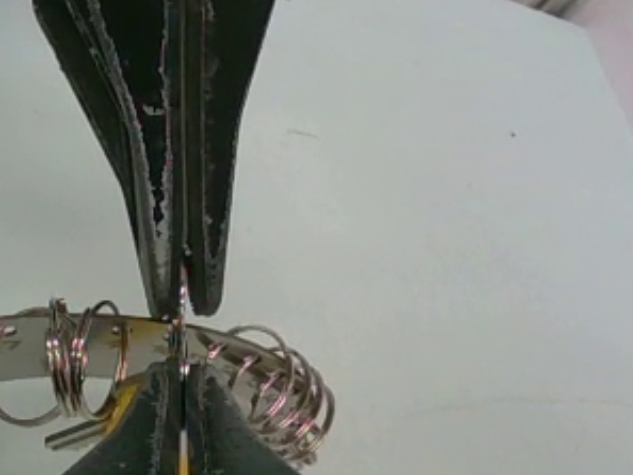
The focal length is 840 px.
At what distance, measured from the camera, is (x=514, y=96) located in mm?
761

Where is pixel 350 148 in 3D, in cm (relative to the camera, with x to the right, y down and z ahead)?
(2.2, -6.3, 60.5)

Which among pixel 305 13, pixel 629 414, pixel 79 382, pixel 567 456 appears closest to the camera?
pixel 79 382

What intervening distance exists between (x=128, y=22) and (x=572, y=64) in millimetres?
769

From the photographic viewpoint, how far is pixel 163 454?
0.097 meters

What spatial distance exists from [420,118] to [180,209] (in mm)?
532

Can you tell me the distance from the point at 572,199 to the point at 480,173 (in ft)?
0.317

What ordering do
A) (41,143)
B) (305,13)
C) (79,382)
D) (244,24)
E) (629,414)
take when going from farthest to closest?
(305,13) → (629,414) → (41,143) → (79,382) → (244,24)

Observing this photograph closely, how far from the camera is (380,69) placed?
67.8cm

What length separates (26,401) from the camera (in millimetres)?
370

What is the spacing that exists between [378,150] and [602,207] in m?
0.226

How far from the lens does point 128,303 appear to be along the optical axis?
17.09 inches

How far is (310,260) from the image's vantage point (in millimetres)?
524

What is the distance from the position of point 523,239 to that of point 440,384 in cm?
17.4

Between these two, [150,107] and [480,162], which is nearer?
[150,107]

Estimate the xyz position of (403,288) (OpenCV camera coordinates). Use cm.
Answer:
(5.5, 3.4, 55.6)

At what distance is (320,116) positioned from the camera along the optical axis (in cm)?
60.8

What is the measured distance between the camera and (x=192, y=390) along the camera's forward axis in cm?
12.6

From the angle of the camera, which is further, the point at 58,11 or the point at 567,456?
the point at 567,456

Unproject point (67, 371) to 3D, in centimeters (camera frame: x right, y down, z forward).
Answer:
(-5.1, 2.7, 16.5)

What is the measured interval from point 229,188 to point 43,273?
288 mm

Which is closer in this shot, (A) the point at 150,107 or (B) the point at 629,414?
(A) the point at 150,107

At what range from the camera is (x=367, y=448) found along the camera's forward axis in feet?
1.537
